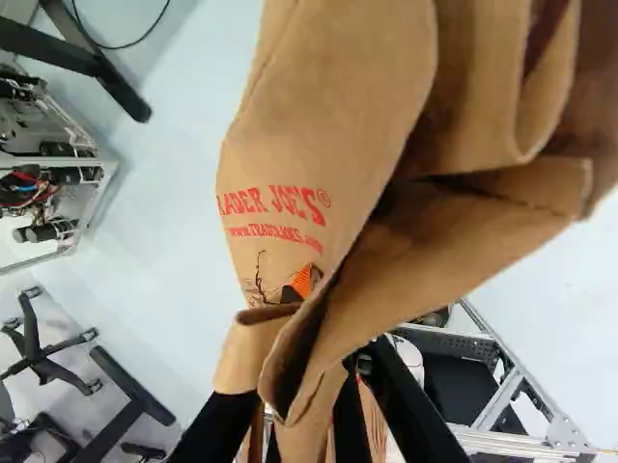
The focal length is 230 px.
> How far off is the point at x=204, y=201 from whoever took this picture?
35.3 in
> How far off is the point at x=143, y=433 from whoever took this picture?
54.3 in
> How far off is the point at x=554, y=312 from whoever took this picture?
31.5 in
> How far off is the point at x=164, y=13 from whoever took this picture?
28.7 in
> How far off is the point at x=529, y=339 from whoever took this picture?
33.2 in
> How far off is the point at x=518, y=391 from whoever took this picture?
15.9 in
